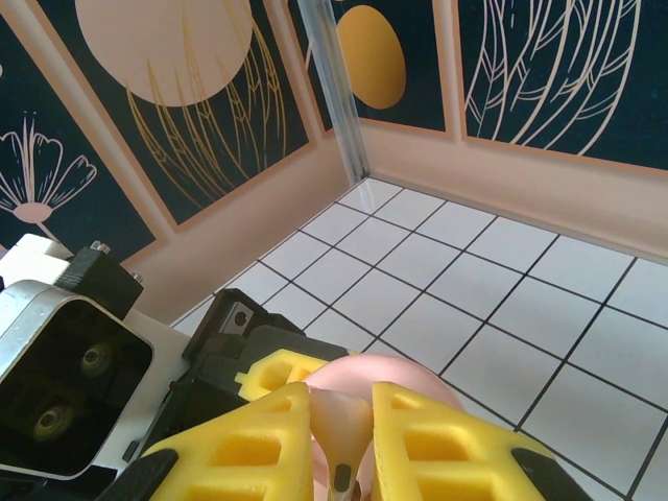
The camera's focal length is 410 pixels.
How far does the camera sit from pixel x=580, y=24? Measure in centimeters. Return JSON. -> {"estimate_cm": 46.3}
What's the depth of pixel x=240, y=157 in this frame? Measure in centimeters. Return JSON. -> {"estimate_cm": 74.8}
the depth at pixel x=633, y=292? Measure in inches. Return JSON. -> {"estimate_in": 19.8}
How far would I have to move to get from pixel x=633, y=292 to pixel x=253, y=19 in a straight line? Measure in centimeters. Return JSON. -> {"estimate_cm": 68.8}
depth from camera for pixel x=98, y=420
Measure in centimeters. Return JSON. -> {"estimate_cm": 11.6}
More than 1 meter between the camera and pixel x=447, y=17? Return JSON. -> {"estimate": false}
